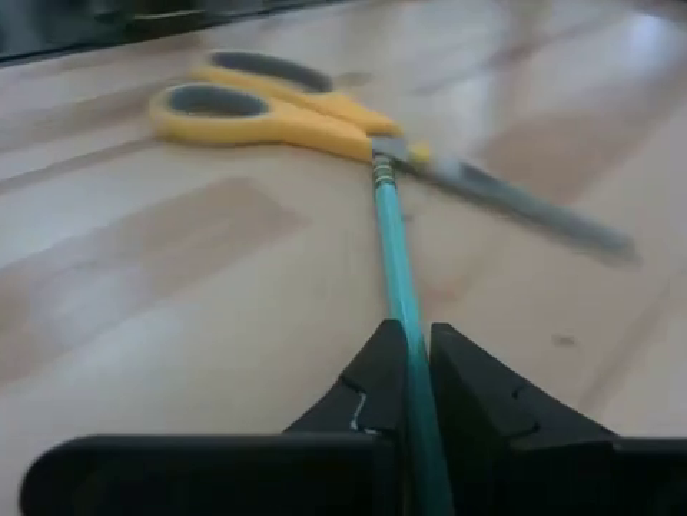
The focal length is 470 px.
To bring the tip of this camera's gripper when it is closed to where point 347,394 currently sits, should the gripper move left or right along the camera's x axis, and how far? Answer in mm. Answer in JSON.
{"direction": "left", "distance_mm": 17}

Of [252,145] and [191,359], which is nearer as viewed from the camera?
[191,359]

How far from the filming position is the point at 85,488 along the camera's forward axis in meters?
0.037

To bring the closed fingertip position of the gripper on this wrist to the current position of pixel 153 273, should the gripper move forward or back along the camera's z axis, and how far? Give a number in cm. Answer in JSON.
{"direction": "forward", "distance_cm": 4.1}

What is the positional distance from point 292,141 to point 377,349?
142mm

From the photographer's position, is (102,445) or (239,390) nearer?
(102,445)

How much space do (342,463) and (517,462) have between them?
0.029m

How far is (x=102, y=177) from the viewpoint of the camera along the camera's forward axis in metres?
0.186

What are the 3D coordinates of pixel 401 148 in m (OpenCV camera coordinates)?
(0.026, -0.048, 0.202)

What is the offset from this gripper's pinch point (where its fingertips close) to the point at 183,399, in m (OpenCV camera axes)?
(-0.057, 0.016, 0.010)

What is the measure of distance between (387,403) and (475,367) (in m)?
0.021

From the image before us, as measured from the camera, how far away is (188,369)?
12.5 centimetres

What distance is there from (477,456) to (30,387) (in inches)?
4.37

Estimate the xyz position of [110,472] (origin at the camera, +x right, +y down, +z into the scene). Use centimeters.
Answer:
(-1.8, 1.6, 3.7)

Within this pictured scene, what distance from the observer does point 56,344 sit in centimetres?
12.9

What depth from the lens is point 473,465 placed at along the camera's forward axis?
0.227 feet

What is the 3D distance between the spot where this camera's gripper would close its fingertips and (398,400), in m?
0.042

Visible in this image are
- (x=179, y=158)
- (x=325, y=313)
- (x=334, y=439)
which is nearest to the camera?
(x=334, y=439)

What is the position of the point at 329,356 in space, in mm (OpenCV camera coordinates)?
(-3, 27, 129)

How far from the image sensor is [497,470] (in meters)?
0.059

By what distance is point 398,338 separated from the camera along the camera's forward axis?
0.307 feet

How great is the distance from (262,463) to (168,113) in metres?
0.204

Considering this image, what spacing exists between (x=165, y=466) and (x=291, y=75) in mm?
249

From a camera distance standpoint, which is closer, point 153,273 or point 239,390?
point 239,390

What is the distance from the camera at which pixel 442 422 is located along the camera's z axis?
0.085 meters

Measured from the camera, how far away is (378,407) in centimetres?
6.5

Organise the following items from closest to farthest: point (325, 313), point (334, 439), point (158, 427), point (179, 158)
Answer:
point (334, 439) < point (158, 427) < point (325, 313) < point (179, 158)
